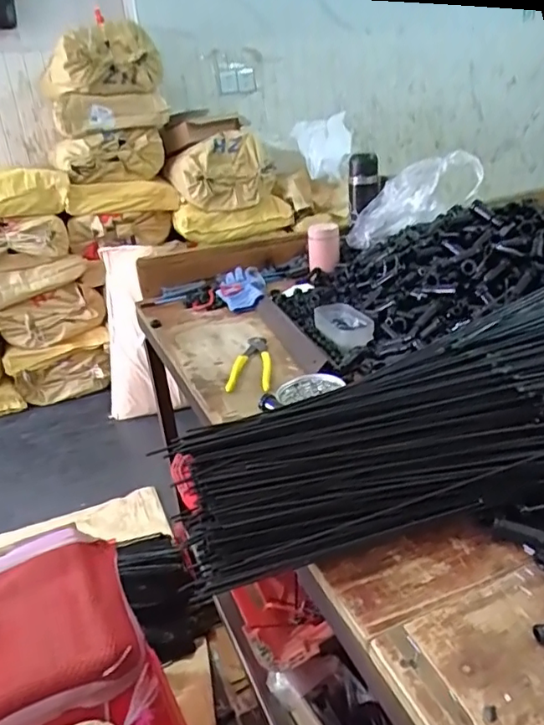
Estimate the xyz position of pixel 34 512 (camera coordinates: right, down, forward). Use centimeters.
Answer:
(-74.2, 47.0, 176.3)

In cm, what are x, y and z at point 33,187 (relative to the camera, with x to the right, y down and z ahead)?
(-85.3, -62.5, 202.0)

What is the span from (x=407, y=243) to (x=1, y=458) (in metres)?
1.612

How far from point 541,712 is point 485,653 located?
48 millimetres

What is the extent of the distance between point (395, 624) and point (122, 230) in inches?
80.54

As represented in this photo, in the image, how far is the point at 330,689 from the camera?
3.068 feet

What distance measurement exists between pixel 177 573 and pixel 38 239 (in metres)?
1.335

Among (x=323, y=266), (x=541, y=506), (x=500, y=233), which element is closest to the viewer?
(x=541, y=506)

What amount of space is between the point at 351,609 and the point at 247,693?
873 millimetres

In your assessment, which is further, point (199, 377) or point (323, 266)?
point (323, 266)

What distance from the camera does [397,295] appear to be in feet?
2.899

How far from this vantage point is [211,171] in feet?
6.618

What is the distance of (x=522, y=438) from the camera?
492mm

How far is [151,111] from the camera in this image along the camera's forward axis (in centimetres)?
206.5

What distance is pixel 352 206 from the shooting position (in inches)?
46.83

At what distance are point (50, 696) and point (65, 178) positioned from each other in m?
1.831

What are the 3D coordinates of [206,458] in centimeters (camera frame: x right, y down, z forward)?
(-5.8, 8.5, 49.9)

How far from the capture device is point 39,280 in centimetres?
211.1

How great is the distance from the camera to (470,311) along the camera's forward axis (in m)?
0.779

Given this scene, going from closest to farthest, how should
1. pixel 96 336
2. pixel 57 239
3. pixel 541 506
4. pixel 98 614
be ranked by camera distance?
pixel 541 506 → pixel 98 614 → pixel 57 239 → pixel 96 336

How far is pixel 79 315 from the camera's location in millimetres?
2202

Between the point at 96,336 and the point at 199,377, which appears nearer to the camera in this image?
the point at 199,377

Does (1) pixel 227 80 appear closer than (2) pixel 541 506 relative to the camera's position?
No
